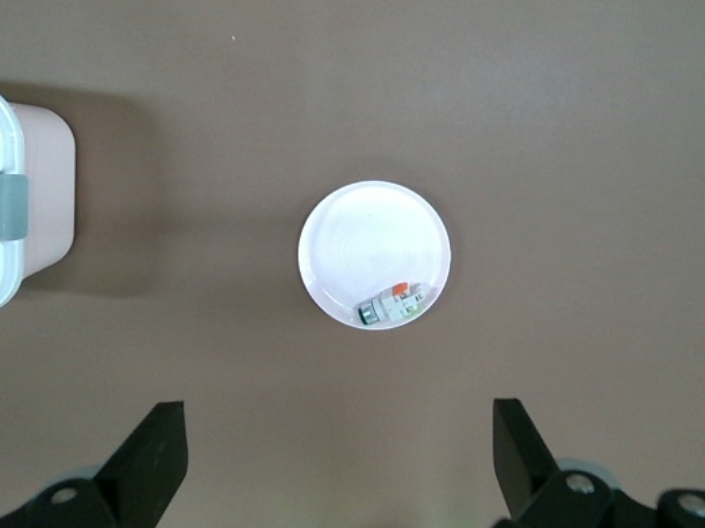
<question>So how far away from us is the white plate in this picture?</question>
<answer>~63.9 cm</answer>
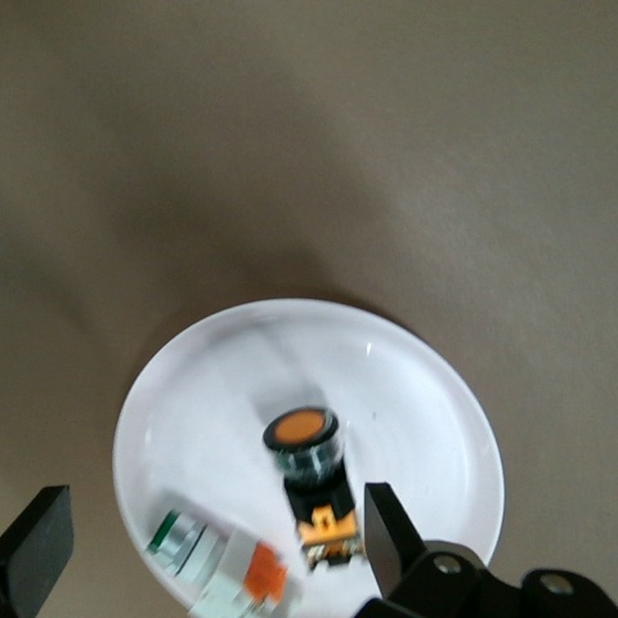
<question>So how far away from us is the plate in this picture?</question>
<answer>~22.4 cm</answer>
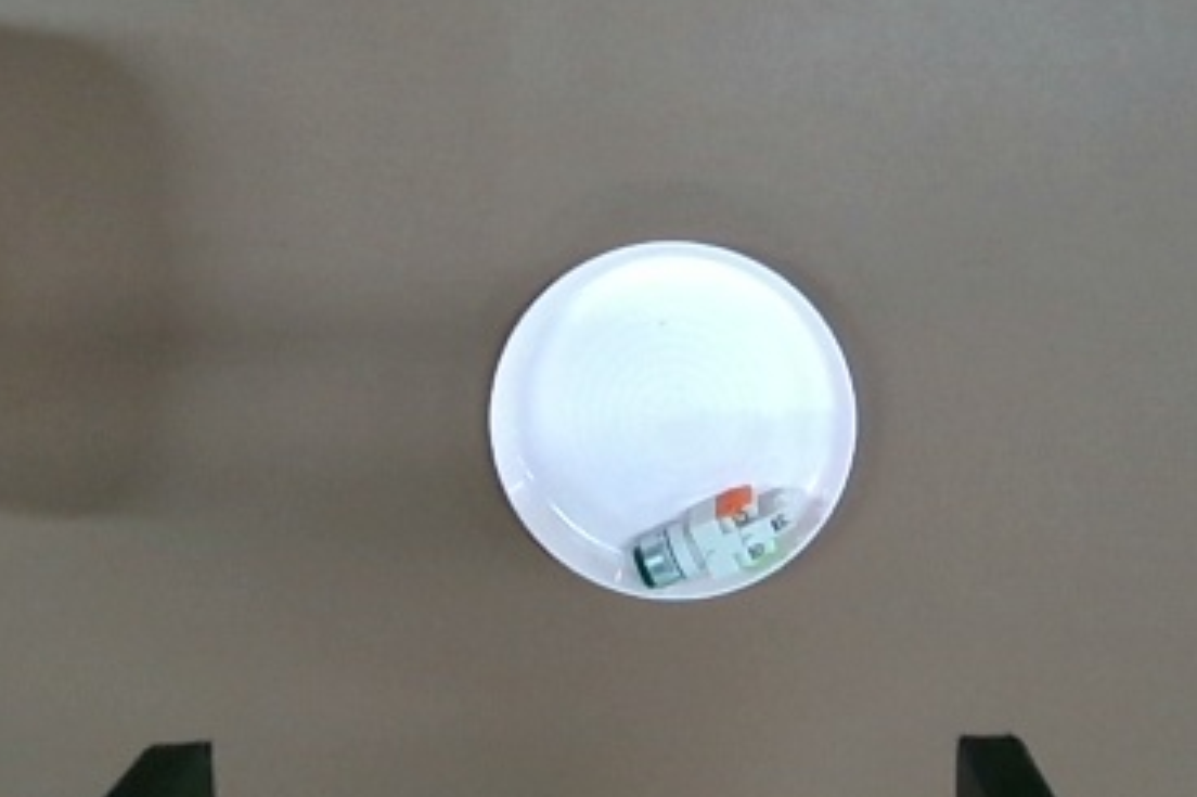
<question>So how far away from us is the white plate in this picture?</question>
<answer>~64.1 cm</answer>
